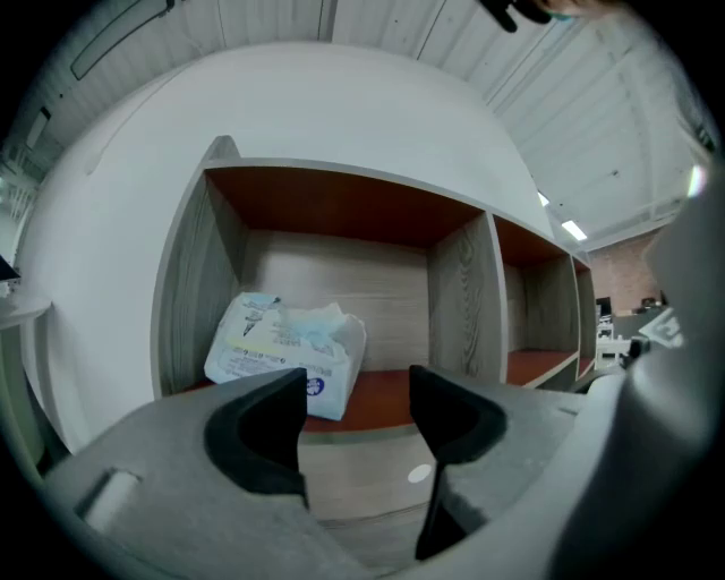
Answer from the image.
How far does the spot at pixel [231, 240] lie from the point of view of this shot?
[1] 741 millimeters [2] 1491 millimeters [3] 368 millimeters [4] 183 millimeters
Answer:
[4] 183 millimeters
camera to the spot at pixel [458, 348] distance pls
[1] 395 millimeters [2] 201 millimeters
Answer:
[2] 201 millimeters
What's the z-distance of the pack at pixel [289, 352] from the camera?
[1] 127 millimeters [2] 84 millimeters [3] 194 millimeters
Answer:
[1] 127 millimeters
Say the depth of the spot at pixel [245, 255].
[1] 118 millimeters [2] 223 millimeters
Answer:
[2] 223 millimeters
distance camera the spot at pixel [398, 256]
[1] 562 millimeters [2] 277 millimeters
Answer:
[2] 277 millimeters
